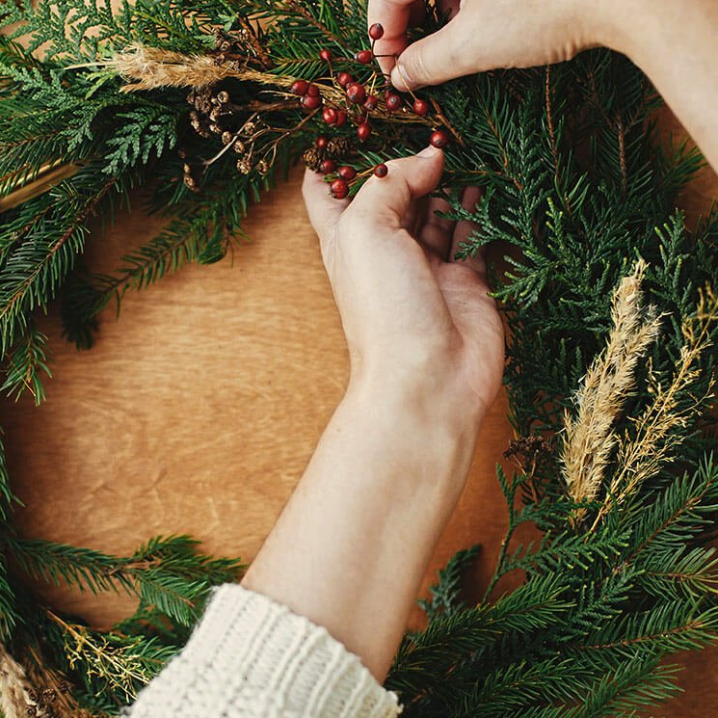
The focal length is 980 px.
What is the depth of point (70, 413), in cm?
46.9
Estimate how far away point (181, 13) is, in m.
0.409
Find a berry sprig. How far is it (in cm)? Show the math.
Pixel: (359, 113)
Edges: (330, 192), (383, 27)
Apparent span = √((383 - 330)² + (192 - 27)²) = 173 px
Physical span ≈ 7.0 cm
Distance = focal length × physical span / apparent span = 980 × 7.0 / 173 = 39.7 cm
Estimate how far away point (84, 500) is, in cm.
46.7
